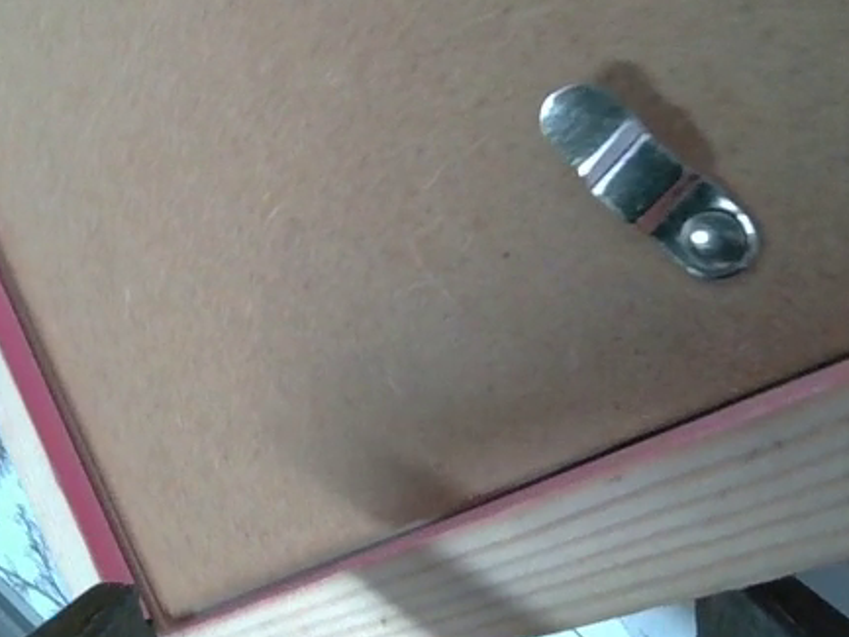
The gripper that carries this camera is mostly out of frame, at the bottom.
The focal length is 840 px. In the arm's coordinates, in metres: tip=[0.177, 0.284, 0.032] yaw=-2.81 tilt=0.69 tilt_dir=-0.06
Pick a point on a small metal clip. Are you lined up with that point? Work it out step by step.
Small metal clip: at (661, 195)
Going straight down, the gripper lands at: (449, 587)
Gap right in the image ≈ 0.023 m
Gap up in the image ≈ 0.048 m
Image right, in the arm's axes = (cos(yaw), sin(yaw)) = (cos(-2.81), sin(-2.81)) = (-0.946, -0.326)
Image up, in the arm's axes = (-sin(yaw), cos(yaw)) = (0.326, -0.946)
Move = gap right × image right + gap up × image up = 0.023 × (-0.946, -0.326) + 0.048 × (0.326, -0.946) = (-0.006, -0.053) m
Target = tip + move = (0.177, 0.284) + (-0.006, -0.053) = (0.171, 0.231) m
Distance to move = √((-0.006)² + (-0.053)²) = 0.053 m
Lined up (within 0.02 m)? 0.053 ≥ 0.02, so no
